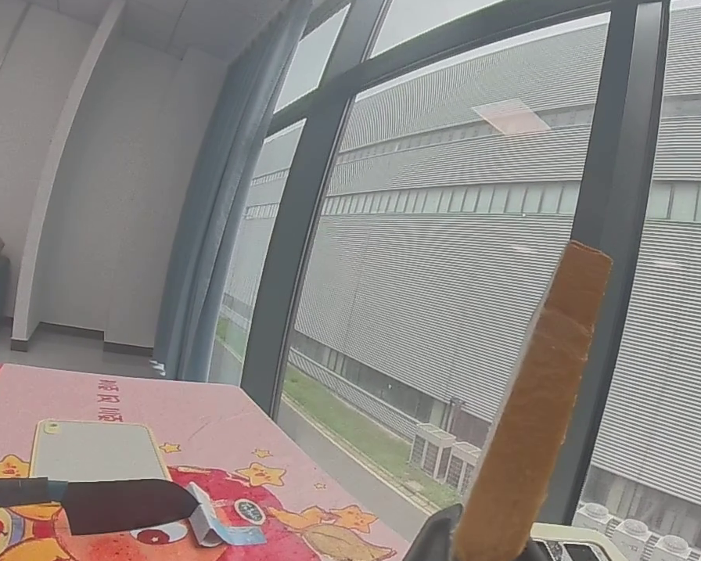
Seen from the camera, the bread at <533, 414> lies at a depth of 0.07 m.
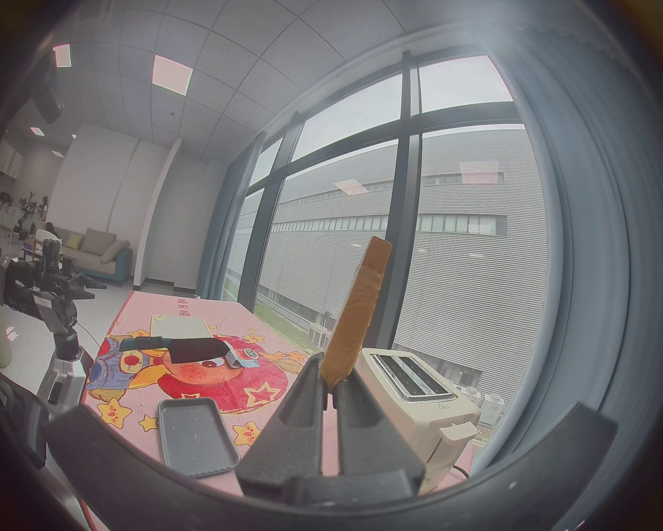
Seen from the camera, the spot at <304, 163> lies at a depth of 1.49 m.
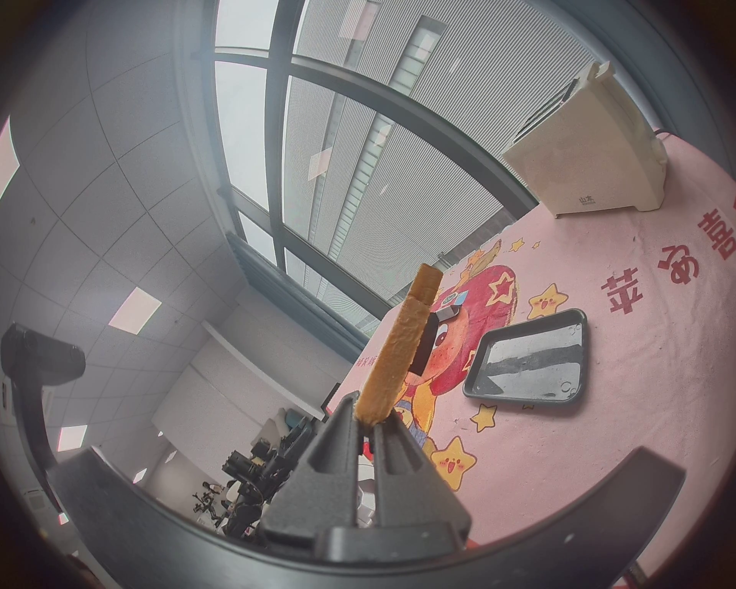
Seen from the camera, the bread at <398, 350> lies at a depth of 0.07 m.
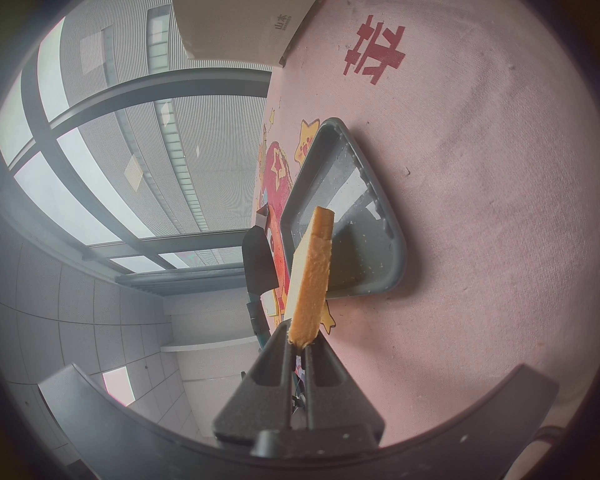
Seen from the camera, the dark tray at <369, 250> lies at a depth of 0.08 m.
